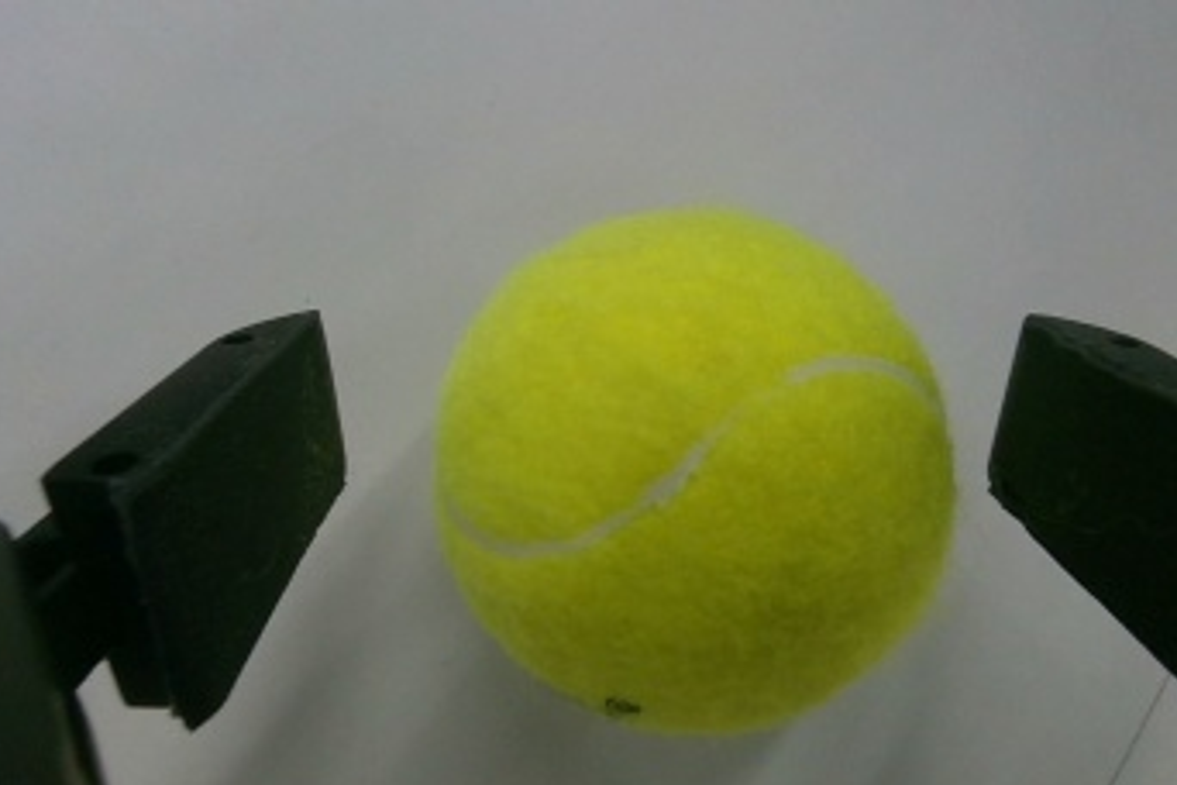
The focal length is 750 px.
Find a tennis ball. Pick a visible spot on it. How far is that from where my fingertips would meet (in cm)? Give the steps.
Where the fingertips would meet: pixel (651, 381), depth ~ 10.8 cm
Tennis ball: pixel (696, 466), depth ~ 6.8 cm
Ahead = object depth - fingertip depth = 6.8 - 10.8 = -4.0 cm
Right of the fingertips ~ 0.2 cm
Down from the fingertips ~ 0.9 cm
Total distance = sqrt(ahead**2 + right**2 + down**2) = sqrt((-4.0)**2 + 0.2**2 + 0.9**2) = 4.1 cm
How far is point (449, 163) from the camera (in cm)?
14.3
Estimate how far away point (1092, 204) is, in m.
0.161
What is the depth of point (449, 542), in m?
0.085
